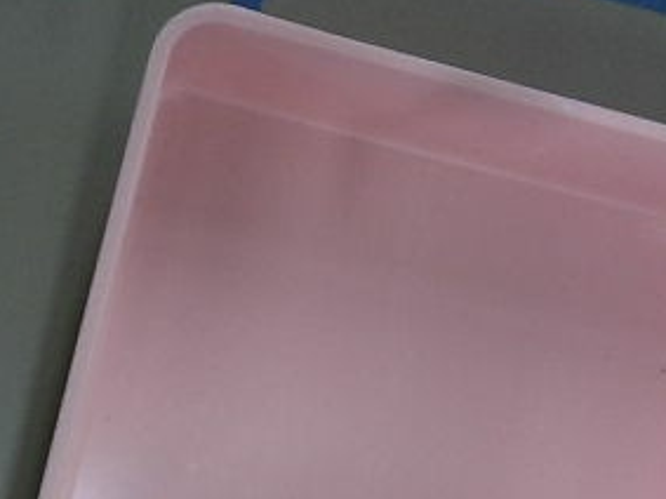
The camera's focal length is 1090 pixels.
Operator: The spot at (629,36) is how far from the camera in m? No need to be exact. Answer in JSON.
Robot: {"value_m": 0.38}
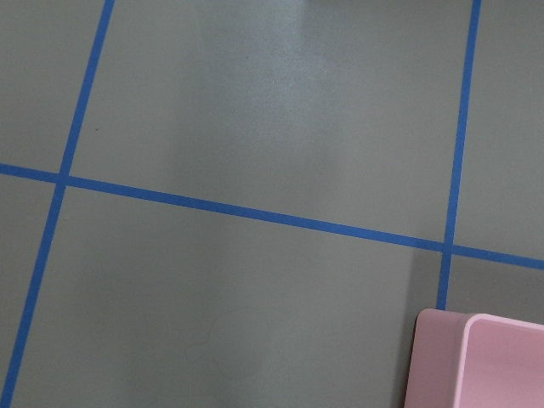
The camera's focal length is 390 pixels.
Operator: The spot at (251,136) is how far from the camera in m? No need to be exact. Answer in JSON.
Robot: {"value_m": 0.41}
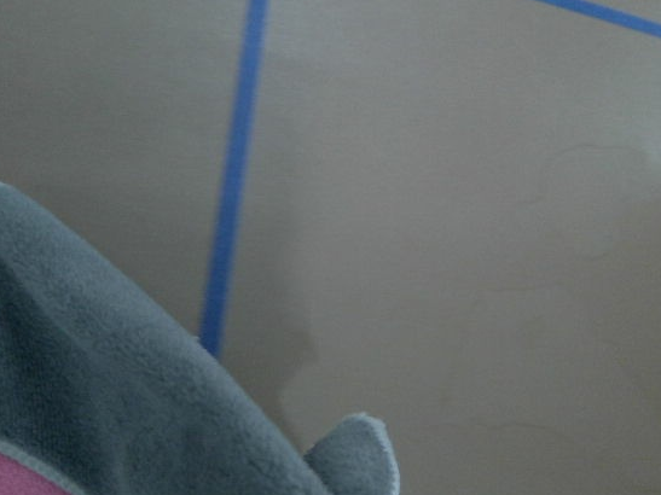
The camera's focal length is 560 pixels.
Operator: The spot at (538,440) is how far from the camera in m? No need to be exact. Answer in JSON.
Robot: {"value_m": 0.29}
